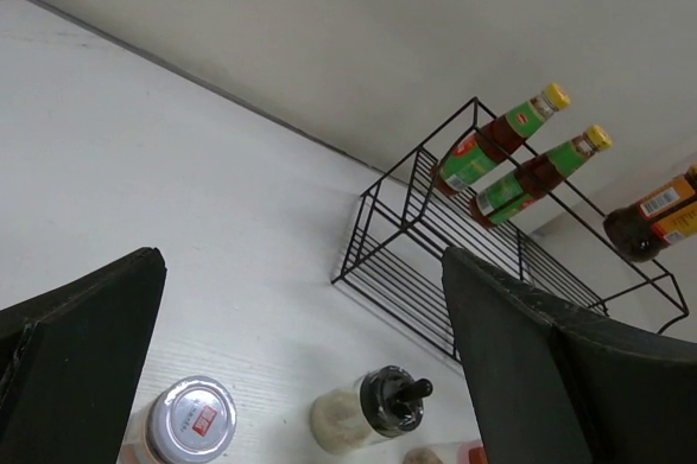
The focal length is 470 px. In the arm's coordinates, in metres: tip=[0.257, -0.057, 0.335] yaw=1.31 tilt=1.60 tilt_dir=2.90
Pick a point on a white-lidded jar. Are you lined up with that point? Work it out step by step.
White-lidded jar: pixel (190, 421)
Where the gripper would land if lowered vertically: (75, 459)
Offset right in the picture ≈ 0.055 m
Offset up in the picture ≈ 0.015 m
Picture right, in the arm's axes = (cos(yaw), sin(yaw)) = (cos(1.31), sin(1.31)) = (0.258, 0.966)
Picture up, in the arm's axes = (-sin(yaw), cos(yaw)) = (-0.966, 0.258)
Move = offset right · picture right + offset up · picture up = 0.055 · (0.258, 0.966) + 0.015 · (-0.966, 0.258) = (0.000, 0.057) m
New position = tip + move = (0.257, -0.057) + (0.000, 0.057) = (0.257, 0.000) m
Distance to move = √(0.000² + 0.057²) = 0.057 m
Lined up (within 0.02 m)? 0.057 ≥ 0.02, so no
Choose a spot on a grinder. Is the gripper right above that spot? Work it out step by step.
Grinder: pixel (376, 404)
Where the gripper would land if lowered vertically: (75, 459)
Offset right in the picture ≈ 0.224 m
Offset up in the picture ≈ 0.054 m
Picture right, in the arm's axes = (cos(yaw), sin(yaw)) = (cos(1.31), sin(1.31)) = (0.258, 0.966)
Picture up, in the arm's axes = (-sin(yaw), cos(yaw)) = (-0.966, 0.258)
Move = offset right · picture right + offset up · picture up = 0.224 · (0.258, 0.966) + 0.054 · (-0.966, 0.258) = (0.006, 0.230) m
New position = tip + move = (0.257, -0.057) + (0.006, 0.230) = (0.263, 0.173) m
Distance to move = √(0.006² + 0.230²) = 0.230 m
Lined up (within 0.02 m)? 0.230 ≥ 0.02, so no
